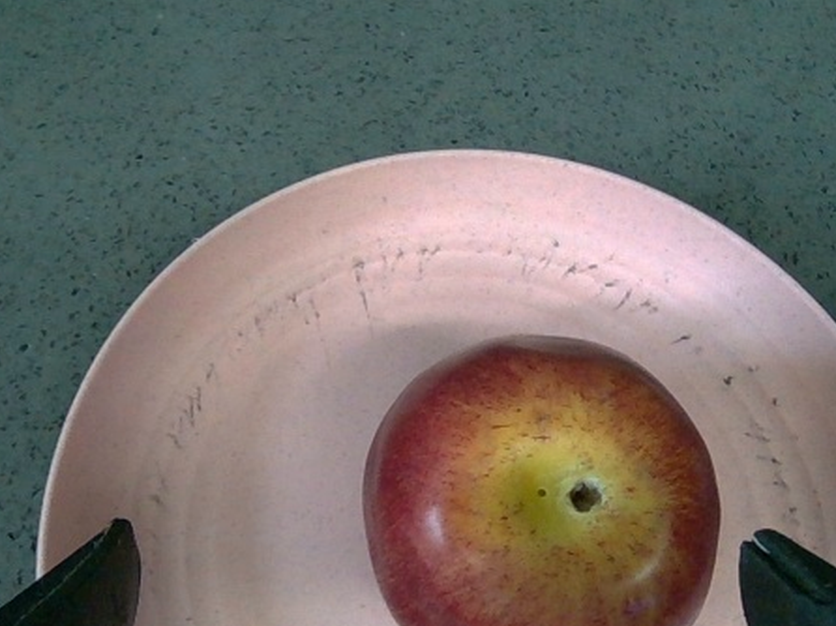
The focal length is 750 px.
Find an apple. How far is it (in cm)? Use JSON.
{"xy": [542, 497], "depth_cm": 14.1}
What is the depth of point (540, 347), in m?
0.159
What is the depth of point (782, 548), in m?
0.093
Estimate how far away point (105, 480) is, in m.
0.201
